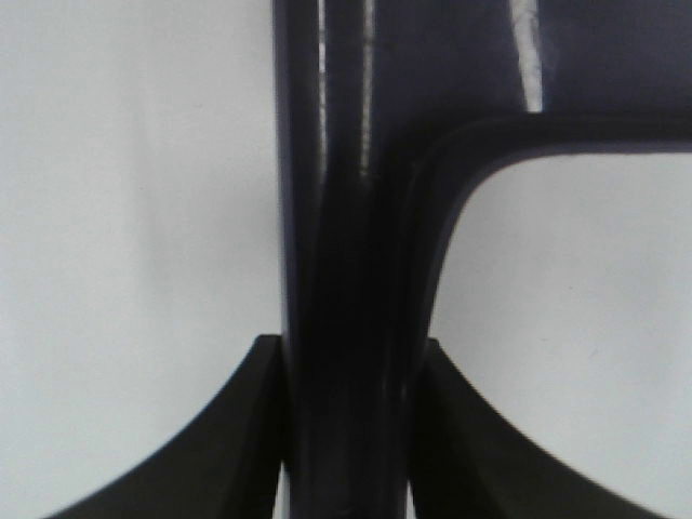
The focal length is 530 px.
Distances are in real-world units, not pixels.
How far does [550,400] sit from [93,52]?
19.0cm

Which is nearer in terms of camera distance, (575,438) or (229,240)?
(229,240)

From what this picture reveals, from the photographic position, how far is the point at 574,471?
0.071 metres

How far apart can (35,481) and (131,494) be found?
0.583 ft

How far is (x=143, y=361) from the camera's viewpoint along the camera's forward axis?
0.189 m

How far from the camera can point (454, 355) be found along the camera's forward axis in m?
0.189

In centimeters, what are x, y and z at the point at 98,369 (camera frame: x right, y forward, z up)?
(-8.6, 18.9, -4.7)

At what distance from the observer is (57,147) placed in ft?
0.545

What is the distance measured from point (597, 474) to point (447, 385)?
0.490ft

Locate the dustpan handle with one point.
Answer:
[351,270]

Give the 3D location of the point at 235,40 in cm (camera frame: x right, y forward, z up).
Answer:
(-3.2, 15.7, 5.7)

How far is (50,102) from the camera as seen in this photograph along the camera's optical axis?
0.532 feet

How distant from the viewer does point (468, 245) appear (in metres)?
0.177

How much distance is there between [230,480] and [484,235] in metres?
0.128

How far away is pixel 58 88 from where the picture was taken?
6.33 inches

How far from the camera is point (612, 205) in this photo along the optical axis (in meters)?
0.173

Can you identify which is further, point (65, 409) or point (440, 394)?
point (65, 409)
